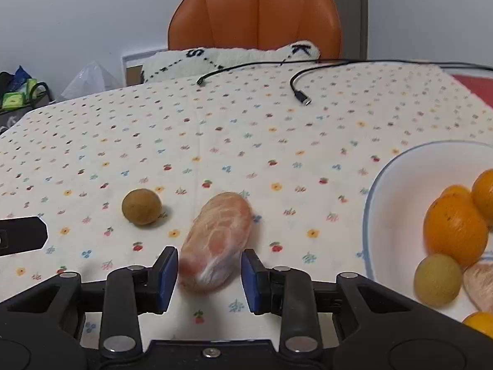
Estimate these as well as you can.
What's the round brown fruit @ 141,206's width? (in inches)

1.1 in

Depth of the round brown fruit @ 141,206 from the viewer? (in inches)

8.0 in

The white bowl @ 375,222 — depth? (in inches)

5.4 in

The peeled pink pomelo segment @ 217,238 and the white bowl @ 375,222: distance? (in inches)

3.1 in

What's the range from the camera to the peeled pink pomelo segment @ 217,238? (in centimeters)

14.6 cm

